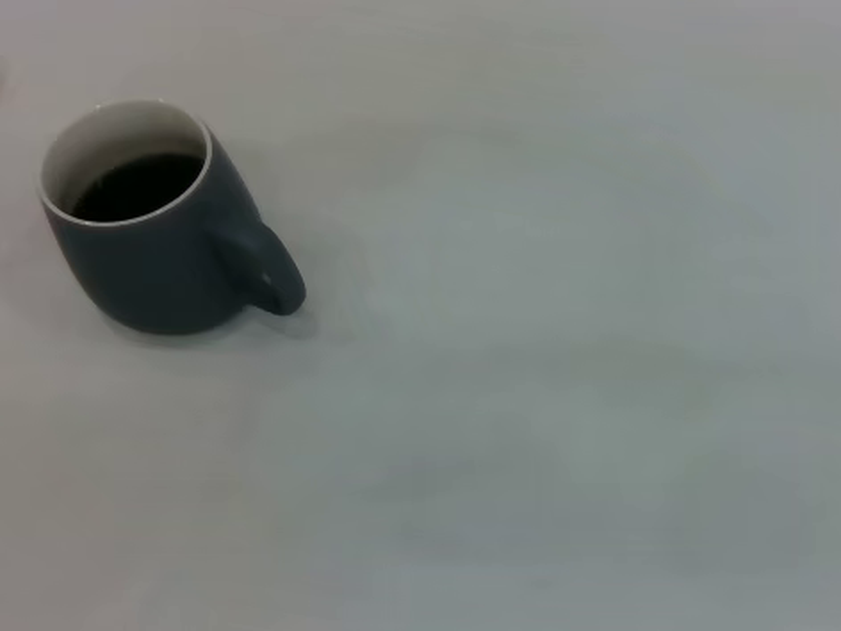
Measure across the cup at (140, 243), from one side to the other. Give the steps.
True span ≈ 9.5 cm
Edges: (78, 282), (243, 180)
Apparent span = √((243 − 78)² + (282 − 180)²) = 194 px
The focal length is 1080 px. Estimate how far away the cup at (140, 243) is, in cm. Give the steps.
Depth = focal length × true span / apparent span = 1080 × 9.5 / 194 = 52.9 cm
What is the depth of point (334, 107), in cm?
65.5
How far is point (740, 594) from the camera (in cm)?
50.9
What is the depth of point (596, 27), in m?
0.692
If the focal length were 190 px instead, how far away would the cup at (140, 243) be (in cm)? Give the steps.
Depth = focal length × true span / apparent span = 190 × 9.5 / 194 = 9.3 cm
